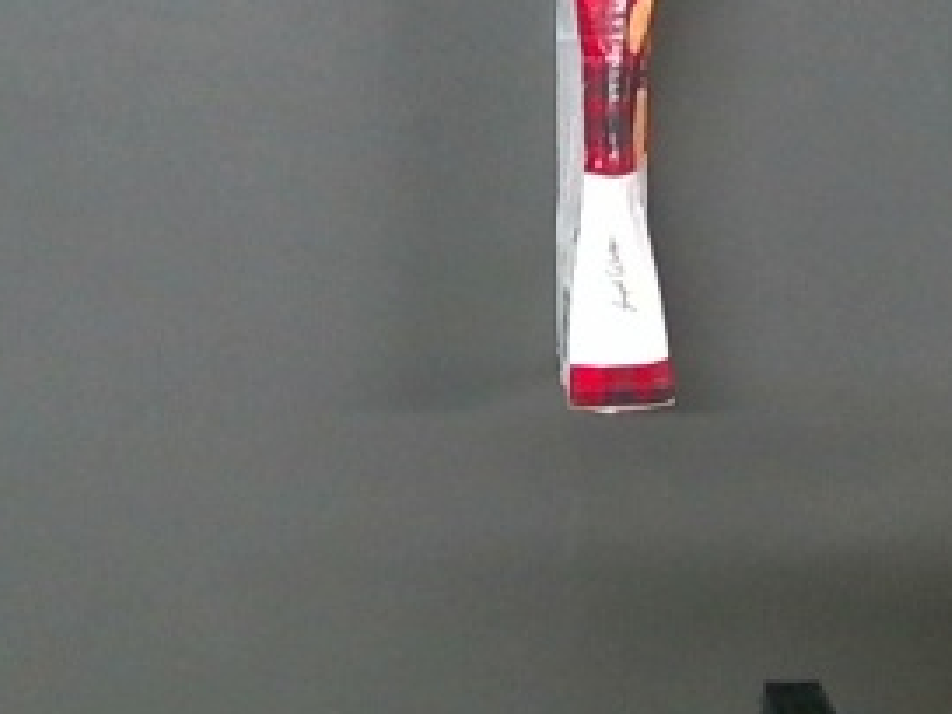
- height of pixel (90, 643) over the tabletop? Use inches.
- It's 0.0 inches up.
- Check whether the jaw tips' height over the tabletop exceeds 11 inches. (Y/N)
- Y
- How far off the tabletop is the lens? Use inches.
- The camera is at 23.6 inches.
